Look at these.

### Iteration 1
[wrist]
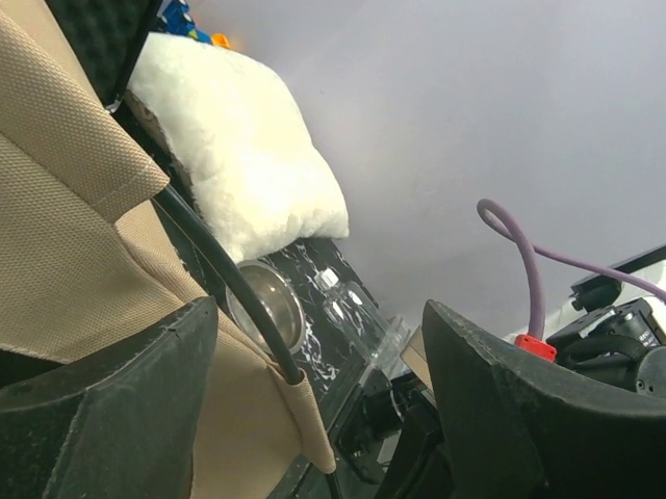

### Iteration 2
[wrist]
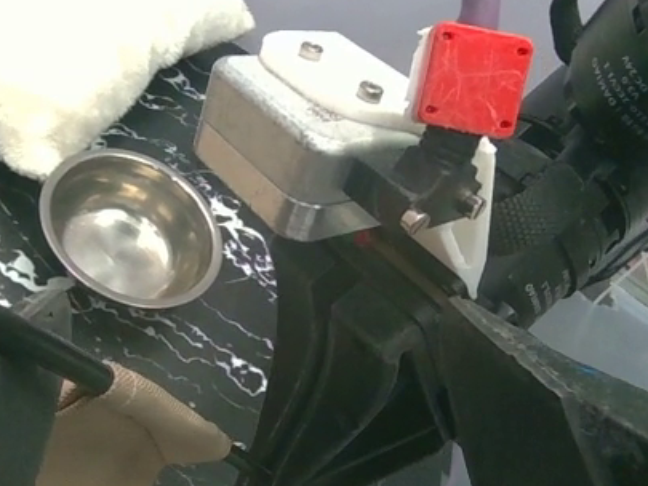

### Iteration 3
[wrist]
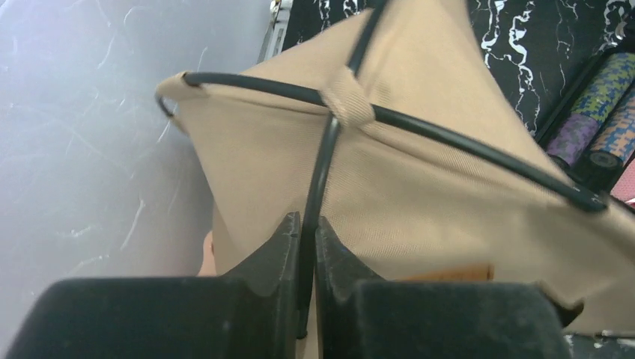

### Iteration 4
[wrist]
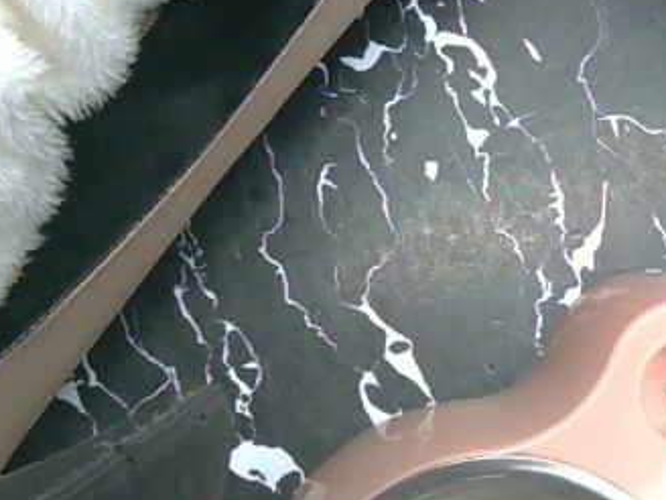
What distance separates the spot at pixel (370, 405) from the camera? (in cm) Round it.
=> 32 cm.
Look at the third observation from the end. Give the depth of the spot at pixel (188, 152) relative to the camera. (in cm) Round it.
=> 61 cm.
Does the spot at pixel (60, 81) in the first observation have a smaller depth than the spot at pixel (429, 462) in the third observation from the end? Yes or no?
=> Yes.
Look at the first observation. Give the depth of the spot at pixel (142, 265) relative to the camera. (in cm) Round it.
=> 13 cm.
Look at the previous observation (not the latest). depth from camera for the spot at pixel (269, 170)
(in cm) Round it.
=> 16 cm.
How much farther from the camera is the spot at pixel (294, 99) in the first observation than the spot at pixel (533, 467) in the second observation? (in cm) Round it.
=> 77 cm.
